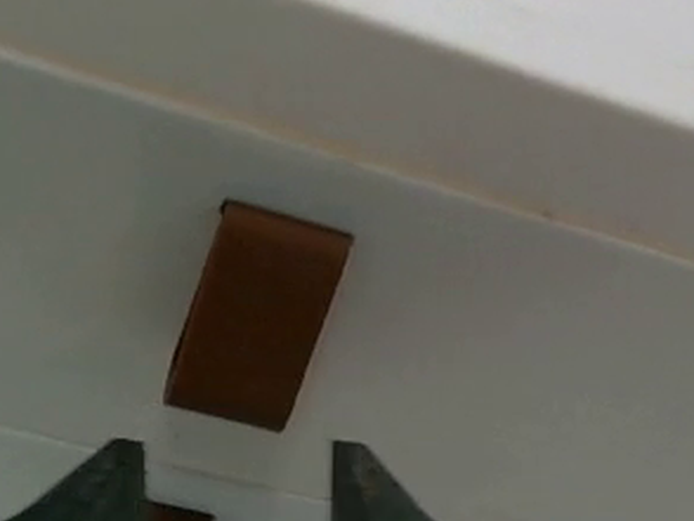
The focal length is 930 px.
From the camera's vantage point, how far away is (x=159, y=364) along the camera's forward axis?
0.15 metres

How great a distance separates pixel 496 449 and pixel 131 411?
65 mm

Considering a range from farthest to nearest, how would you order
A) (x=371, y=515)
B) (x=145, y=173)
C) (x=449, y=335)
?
(x=449, y=335)
(x=145, y=173)
(x=371, y=515)

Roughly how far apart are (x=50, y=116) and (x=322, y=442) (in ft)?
0.24

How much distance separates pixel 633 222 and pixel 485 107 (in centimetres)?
3.0

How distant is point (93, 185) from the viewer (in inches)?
5.06

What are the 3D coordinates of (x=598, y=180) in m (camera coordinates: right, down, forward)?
(0.034, -0.011, 0.131)

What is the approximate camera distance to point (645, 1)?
0.20 m

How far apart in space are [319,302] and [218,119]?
3.1 cm

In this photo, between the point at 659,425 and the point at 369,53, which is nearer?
the point at 369,53

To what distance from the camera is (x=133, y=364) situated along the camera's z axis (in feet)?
0.49

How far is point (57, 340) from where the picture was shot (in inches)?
5.74

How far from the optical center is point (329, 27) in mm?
116

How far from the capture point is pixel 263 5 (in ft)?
0.37

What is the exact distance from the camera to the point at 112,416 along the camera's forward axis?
0.16 meters

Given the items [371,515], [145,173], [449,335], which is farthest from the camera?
[449,335]

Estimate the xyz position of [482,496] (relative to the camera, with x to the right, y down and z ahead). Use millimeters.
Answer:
(26, 45, 176)

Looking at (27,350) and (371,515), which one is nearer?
(371,515)

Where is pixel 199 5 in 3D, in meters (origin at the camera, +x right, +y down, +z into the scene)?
(-0.018, -0.030, 0.114)

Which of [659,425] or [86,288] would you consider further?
[659,425]

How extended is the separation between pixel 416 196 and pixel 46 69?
5.2 centimetres

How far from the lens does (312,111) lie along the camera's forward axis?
0.403ft
